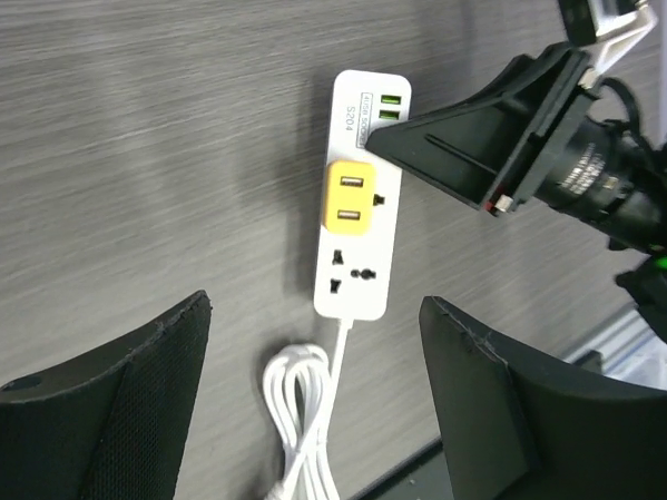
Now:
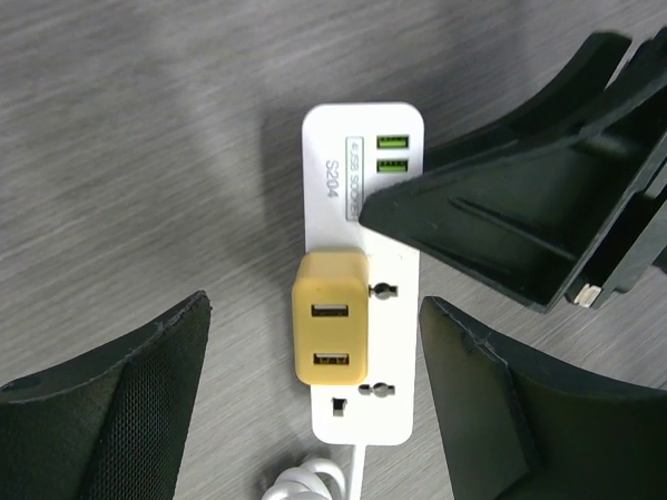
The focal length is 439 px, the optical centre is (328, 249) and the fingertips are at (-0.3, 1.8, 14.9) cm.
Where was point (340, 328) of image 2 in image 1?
[357, 195]
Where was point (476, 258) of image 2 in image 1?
[438, 174]
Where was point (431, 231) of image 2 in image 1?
[411, 156]
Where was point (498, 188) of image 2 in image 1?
[453, 130]
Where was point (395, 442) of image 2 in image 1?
[373, 317]
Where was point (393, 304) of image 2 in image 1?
[380, 210]
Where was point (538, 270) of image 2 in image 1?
[475, 180]
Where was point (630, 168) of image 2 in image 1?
[528, 118]
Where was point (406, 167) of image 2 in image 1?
[398, 116]
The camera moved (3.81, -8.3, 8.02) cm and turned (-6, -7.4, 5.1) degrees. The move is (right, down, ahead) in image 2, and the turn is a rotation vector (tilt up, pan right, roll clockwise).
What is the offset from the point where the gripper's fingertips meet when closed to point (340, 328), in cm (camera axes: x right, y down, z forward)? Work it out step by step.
In image 1: (357, 195)
Lens distortion: small
With the camera's turn undone = (357, 195) rotated by (6, 7.4, -5.1) degrees = (409, 141)
Shift in y = 141 - 328 = -187 px
Pixels from centre = 141 - 249 = -108 px
Depth = (focal length · move down - pixels from centre · move ahead) / shift = (439 · (-8.3) - (-108) · 8.02) / (-187) = (-3643.7 - (-866.16)) / (-187) = -2777.54 / (-187) = 14.9 cm
Right of the camera = (x - centre x) · depth / focal length = (340 - 328) · 14.9 / 439 = 0.4 cm
Down from the camera = (y - centre y) · depth / focal length = (328 - 249) · 14.9 / 439 = 2.7 cm
Offset = (right, down, depth) - fingertips = (0.4, 2.7, 14.9) - (-0.3, 1.8, 14.9) = (0.7, 0.9, 0.0) cm
Would closing now pinch that exact spot? yes
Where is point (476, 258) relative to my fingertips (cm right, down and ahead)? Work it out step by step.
In image 1: (438, 174)
Lens distortion: small
With the camera's turn undone = (438, 174) rotated by (6, 7.4, -5.1) degrees = (494, 109)
Shift in y = 109 - 258 = -149 px
Pixels from centre = 109 - 249 = -140 px
Depth = (focal length · move down - pixels from centre · move ahead) / shift = (439 · (-8.3) - (-140) · 8.02) / (-149) = (-3643.7 - (-1122.8)) / (-149) = -2520.9 / (-149) = 16.9 cm
Right of the camera = (x - centre x) · depth / focal length = (476 - 328) · 16.9 / 439 = 5.7 cm
Down from the camera = (y - centre y) · depth / focal length = (258 - 249) · 16.9 / 439 = 0.3 cm
Offset = (right, down, depth) - fingertips = (5.7, 0.3, 16.9) - (-0.3, 1.8, 14.9) = (6.0, -1.5, 2.0) cm
Would closing now pinch that exact spot? no
